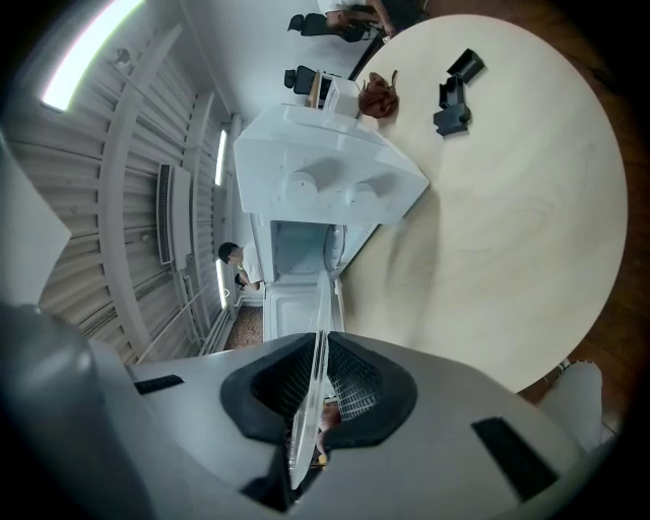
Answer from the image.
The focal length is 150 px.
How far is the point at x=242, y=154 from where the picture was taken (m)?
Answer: 0.123 meters
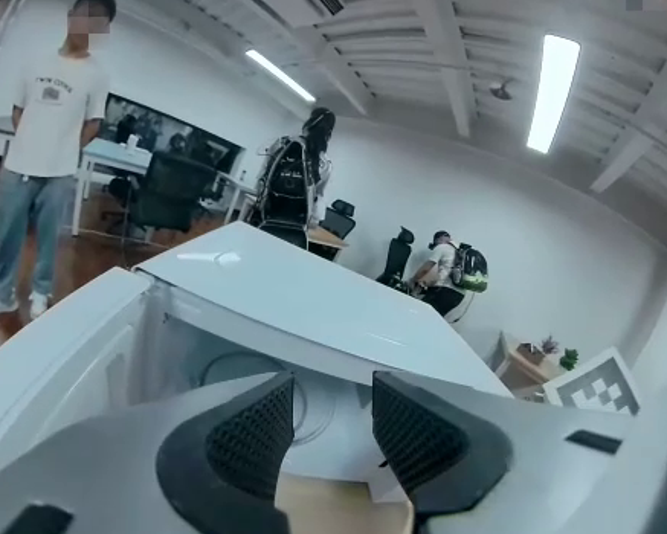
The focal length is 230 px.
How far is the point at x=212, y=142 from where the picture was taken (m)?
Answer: 3.483 meters
